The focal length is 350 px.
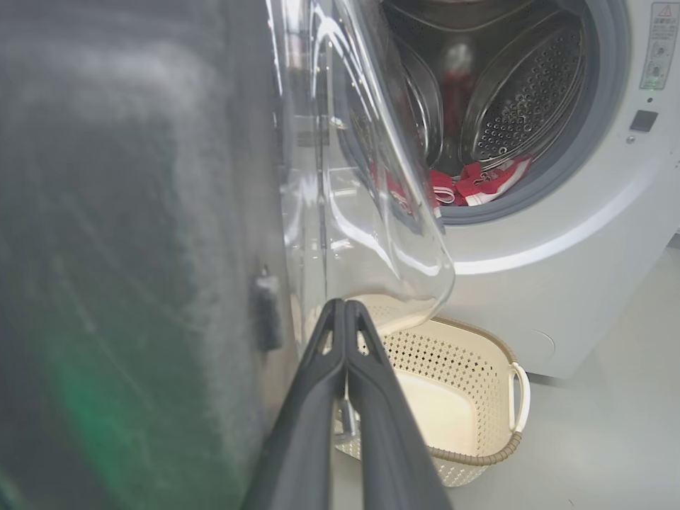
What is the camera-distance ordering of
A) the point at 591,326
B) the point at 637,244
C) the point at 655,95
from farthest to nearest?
the point at 591,326 > the point at 637,244 > the point at 655,95

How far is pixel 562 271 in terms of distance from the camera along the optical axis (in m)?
0.484

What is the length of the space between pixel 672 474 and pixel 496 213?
511 mm

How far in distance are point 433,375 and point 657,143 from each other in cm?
45.4

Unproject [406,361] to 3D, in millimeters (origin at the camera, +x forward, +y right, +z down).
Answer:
(620, 120, 194)

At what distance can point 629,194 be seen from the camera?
1.362ft

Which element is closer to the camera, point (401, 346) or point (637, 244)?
point (637, 244)

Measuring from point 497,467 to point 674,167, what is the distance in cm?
46.3

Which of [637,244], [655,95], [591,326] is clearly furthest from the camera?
[591,326]

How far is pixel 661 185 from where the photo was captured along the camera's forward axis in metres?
0.394

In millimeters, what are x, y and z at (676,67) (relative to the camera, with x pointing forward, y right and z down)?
(343, 344, -193)

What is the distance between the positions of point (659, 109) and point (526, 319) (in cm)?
32.1

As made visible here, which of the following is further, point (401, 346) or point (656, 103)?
point (401, 346)

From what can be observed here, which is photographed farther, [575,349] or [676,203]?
[575,349]

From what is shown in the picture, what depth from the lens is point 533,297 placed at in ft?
1.707

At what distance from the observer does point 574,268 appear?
478 mm

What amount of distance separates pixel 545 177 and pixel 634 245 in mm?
150

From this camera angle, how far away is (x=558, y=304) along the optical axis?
1.699 ft

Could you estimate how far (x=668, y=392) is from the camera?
0.632 m

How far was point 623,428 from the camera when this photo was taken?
565 mm

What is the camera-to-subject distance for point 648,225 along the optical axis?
1.389 ft

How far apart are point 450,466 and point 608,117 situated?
435mm

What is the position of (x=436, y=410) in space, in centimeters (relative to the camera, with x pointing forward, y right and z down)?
(57.8, 16.6, 26.7)
